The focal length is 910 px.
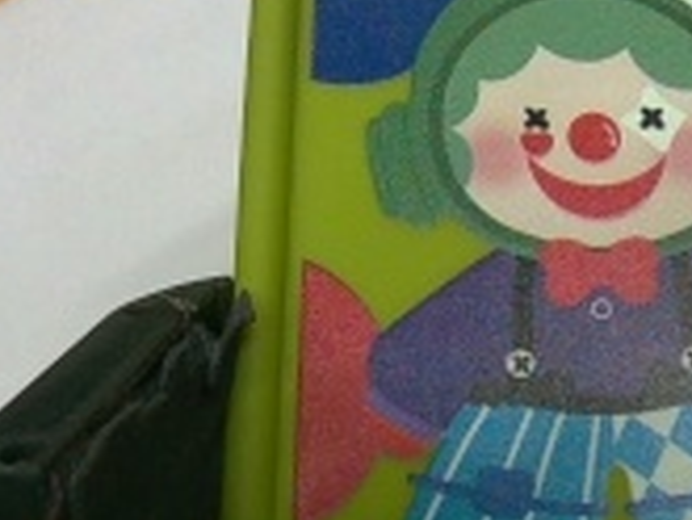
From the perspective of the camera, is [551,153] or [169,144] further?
[169,144]

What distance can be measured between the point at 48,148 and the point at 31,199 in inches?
0.77

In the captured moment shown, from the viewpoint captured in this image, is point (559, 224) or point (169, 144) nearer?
point (559, 224)

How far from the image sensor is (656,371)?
0.271 ft

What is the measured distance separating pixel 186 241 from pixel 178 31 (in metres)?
0.088

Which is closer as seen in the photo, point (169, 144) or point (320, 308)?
point (320, 308)

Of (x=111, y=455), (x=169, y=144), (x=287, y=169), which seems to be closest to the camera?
(x=111, y=455)

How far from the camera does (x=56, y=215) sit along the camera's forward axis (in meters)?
0.277

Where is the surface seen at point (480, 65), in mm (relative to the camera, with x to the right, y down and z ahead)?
(14, -20, 95)

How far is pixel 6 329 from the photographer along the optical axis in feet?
0.845

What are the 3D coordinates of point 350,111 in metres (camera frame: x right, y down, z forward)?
(0.001, -0.015, 0.096)

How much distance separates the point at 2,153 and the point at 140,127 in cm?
4.5

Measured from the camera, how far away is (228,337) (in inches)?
3.41

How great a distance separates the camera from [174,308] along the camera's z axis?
0.287 ft

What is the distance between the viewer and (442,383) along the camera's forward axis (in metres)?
0.085

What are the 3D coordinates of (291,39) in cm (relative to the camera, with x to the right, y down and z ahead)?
(-0.5, -2.3, 9.9)

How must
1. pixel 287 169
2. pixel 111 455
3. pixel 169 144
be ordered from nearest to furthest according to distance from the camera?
pixel 111 455
pixel 287 169
pixel 169 144

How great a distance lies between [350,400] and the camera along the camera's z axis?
86 mm

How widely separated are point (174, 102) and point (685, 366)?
0.762 ft

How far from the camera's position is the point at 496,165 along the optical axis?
0.091m

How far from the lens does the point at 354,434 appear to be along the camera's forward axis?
8.5 centimetres

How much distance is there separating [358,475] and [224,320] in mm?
19
